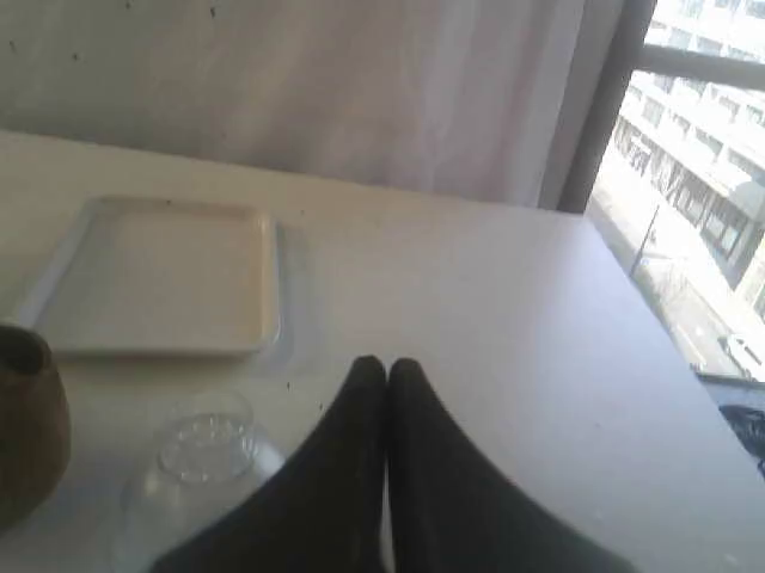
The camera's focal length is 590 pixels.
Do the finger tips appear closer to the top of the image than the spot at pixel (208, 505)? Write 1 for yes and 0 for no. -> 1.
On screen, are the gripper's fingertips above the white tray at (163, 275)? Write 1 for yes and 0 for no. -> 0.
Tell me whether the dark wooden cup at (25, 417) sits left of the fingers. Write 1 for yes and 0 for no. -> 1
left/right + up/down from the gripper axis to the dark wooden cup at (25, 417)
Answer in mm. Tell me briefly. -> Move 161 mm to the left and 87 mm down.
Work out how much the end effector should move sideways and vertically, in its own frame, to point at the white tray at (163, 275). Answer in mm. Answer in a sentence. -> It's 182 mm to the left and 114 mm down in the gripper's frame.
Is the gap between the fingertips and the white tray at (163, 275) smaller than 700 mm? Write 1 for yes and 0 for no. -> 1
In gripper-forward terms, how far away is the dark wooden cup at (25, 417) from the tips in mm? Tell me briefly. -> About 129 mm.
